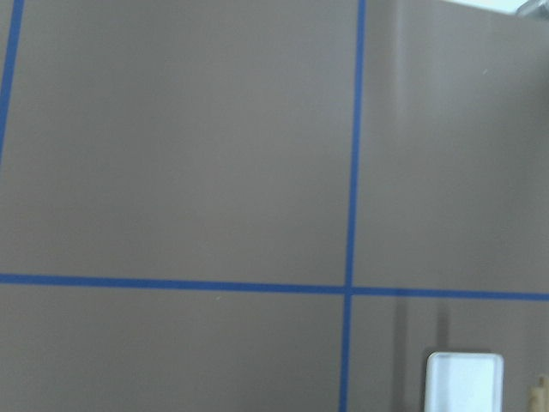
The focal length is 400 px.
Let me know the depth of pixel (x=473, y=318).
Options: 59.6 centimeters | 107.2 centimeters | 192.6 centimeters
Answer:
59.6 centimeters
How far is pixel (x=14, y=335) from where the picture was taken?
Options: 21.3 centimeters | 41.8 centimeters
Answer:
41.8 centimeters
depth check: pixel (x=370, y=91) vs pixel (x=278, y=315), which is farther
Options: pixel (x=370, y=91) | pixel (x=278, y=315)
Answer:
pixel (x=370, y=91)
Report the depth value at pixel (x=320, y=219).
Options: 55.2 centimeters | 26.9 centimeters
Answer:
55.2 centimeters
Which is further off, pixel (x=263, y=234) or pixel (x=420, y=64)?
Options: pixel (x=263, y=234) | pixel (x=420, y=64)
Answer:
pixel (x=420, y=64)
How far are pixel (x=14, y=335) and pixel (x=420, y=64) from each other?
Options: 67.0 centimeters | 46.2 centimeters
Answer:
67.0 centimeters
